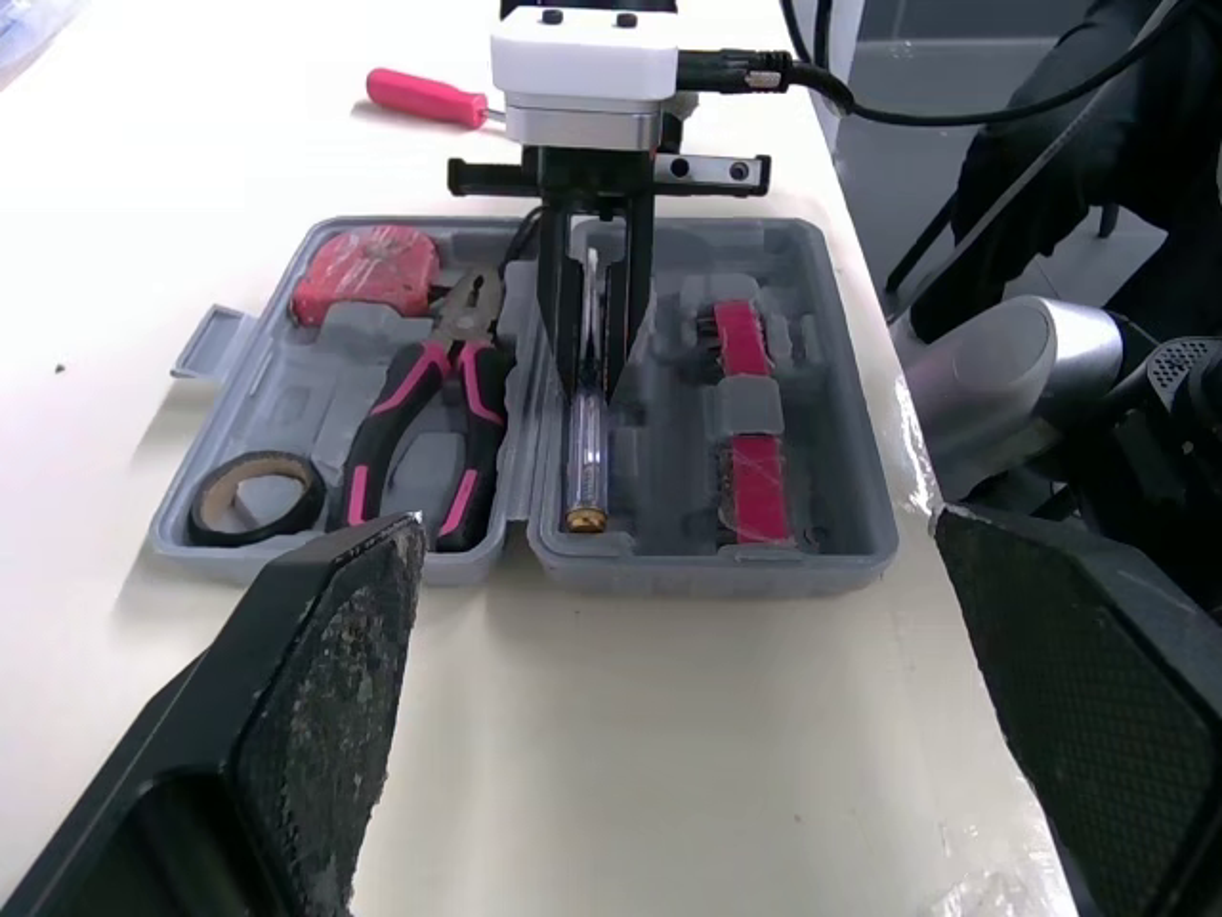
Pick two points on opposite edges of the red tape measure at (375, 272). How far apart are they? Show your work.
Actual size ≈ 6.0 cm
Endpoints: (299, 281), (439, 266)
Apparent size = √((439 - 299)² + (281 - 266)²) = 141 px
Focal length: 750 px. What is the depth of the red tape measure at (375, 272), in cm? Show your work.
Distance = focal length × actual size / apparent size = 750 × 6.0 / 141 = 31.9 cm
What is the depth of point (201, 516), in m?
0.251
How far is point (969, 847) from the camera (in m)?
0.201
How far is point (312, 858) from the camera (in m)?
0.064
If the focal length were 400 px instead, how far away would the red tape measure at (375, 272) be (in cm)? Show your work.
Distance = focal length × actual size / apparent size = 400 × 6.0 / 141 = 17.0 cm
